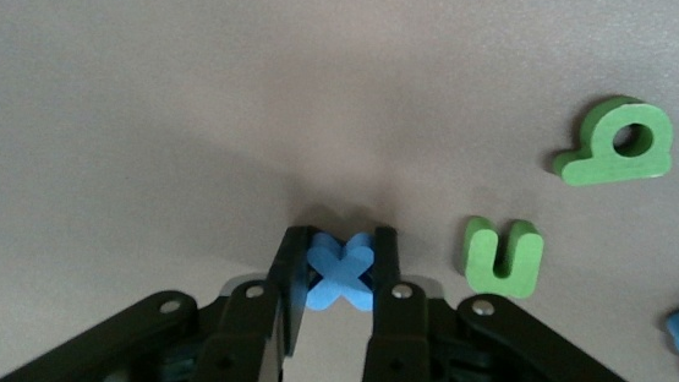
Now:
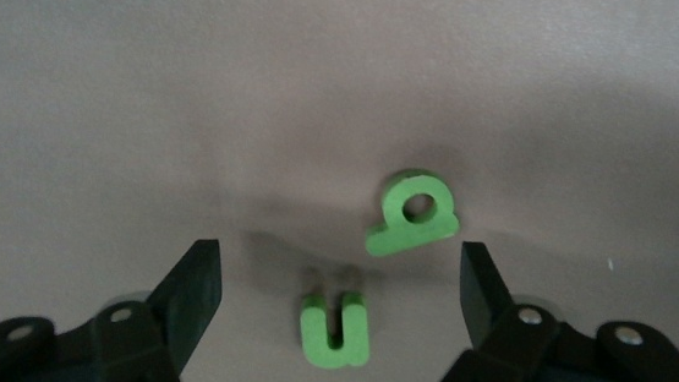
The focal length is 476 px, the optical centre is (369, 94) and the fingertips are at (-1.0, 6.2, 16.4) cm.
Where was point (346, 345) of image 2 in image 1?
[513, 275]
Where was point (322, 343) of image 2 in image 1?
[488, 268]
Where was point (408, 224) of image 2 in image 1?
[615, 155]
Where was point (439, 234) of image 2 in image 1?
[647, 172]
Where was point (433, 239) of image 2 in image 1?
[638, 176]
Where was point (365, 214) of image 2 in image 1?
[560, 138]
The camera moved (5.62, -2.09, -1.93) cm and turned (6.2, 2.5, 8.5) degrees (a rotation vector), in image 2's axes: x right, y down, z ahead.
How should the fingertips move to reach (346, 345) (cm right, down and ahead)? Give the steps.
Match in image 1: (513, 275)
Lens distortion: small
Corrected for the turn = (513, 275) rotated by (-6.2, -2.5, -8.5) degrees = (526, 310)
Parallax in x = 526 − 346 = 180 px
Pixels from centre = 526 − 369 = 157 px
Depth = (focal length × move right − pixels from centre × move ahead) ÷ parallax = (476 × 5.62 − 157 × (-1.93)) ÷ 180 = (2675.12 − (-303.01)) ÷ 180 = 2978.13 ÷ 180 = 16.5 cm
Right of the camera = (x − centre x) × depth ÷ focal length = (346 − 369) × 16.5 ÷ 476 = -0.8 cm
Down from the camera = (y − centre y) × depth ÷ focal length = (345 − 94) × 16.5 ÷ 476 = 8.7 cm
Offset = (right, down, depth) − fingertips = (-0.8, 8.7, 16.5) − (-1.0, 6.2, 16.4) = (0.2, 2.5, 0.1) cm
Would the fingertips close on that exact spot? no
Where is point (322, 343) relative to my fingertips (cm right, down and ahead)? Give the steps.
Match in image 1: (488, 268)
Lens distortion: small
Corrected for the turn = (488, 268) rotated by (-6.2, -2.5, -8.5) degrees = (500, 307)
Parallax in x = 500 − 322 = 178 px
Pixels from centre = 500 − 369 = 131 px
Depth = (focal length × move right − pixels from centre × move ahead) ÷ parallax = (476 × 5.62 − 131 × (-1.93)) ÷ 178 = (2675.12 − (-252.83)) ÷ 178 = 2927.95 ÷ 178 = 16.4 cm
Right of the camera = (x − centre x) × depth ÷ focal length = (322 − 369) × 16.4 ÷ 476 = -1.6 cm
Down from the camera = (y − centre y) × depth ÷ focal length = (343 − 94) × 16.4 ÷ 476 = 8.6 cm
Offset = (right, down, depth) − fingertips = (-1.6, 8.6, 16.4) − (-1.0, 6.2, 16.4) = (-0.6, 2.4, 0.0) cm
Would the fingertips close on that exact spot? no
